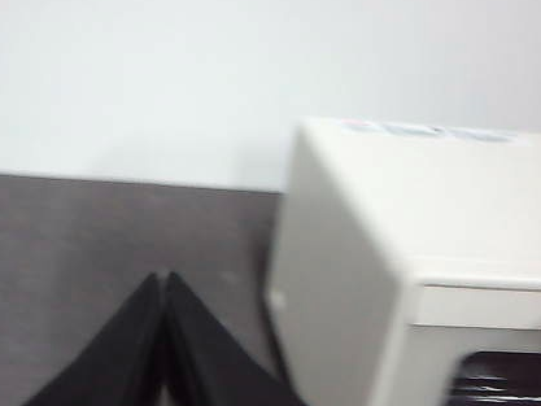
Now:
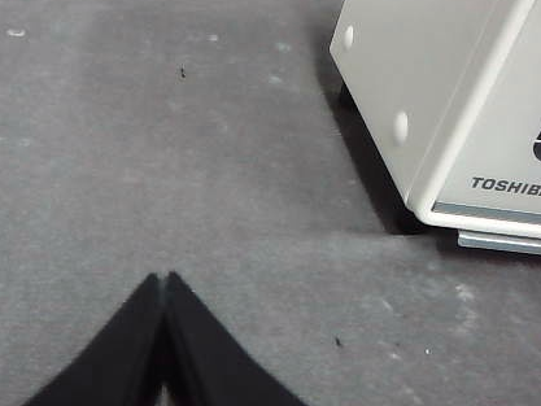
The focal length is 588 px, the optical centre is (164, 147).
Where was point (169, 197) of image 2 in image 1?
out of view
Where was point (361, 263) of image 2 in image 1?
out of view
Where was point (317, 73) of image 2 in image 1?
[259, 308]
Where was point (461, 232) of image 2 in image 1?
out of view
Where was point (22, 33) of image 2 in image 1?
out of view
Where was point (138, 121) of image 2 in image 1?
hidden
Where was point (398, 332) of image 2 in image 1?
out of view
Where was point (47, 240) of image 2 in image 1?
out of view
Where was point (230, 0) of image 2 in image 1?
[182, 221]
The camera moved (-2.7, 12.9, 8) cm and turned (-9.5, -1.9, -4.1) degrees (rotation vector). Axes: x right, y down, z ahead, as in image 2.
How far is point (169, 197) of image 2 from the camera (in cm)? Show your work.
In image 1: out of view, so can't triangulate
Depth ≈ 33.4 cm
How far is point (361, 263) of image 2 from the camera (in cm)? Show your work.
In image 1: out of view, so can't triangulate
Depth ≈ 30.8 cm
